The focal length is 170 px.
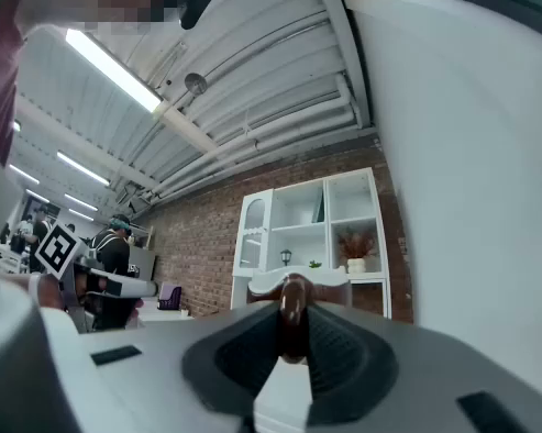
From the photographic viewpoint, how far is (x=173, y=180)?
8.146ft

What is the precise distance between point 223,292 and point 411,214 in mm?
1747

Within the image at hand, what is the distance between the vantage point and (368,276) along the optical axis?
2.322 feet

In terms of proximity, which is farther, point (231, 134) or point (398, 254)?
point (231, 134)

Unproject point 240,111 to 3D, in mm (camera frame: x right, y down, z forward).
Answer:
(-385, -1235, 1775)

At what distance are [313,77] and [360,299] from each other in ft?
6.418

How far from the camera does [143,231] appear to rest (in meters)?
3.275

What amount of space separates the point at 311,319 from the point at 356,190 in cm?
120.9

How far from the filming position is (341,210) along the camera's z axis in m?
1.165

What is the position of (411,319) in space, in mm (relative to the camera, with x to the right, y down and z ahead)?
(862, 652, 718)

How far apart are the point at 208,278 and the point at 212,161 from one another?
4.875ft

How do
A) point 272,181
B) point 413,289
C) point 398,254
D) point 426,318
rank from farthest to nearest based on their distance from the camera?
point 272,181, point 398,254, point 413,289, point 426,318

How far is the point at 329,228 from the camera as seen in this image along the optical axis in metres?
0.929

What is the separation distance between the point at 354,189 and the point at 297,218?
50.9 centimetres

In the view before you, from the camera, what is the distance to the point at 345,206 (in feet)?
3.806

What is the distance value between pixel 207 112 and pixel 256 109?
0.636 metres

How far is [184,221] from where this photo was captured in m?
2.618

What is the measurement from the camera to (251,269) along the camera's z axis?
3.664 ft

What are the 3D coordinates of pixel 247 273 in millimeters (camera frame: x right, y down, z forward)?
(-164, 392, 1119)

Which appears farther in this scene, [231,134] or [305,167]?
[231,134]

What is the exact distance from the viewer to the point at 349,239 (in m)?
0.851

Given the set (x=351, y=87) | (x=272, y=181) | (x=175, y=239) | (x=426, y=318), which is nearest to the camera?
(x=426, y=318)

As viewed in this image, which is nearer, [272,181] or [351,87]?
[351,87]
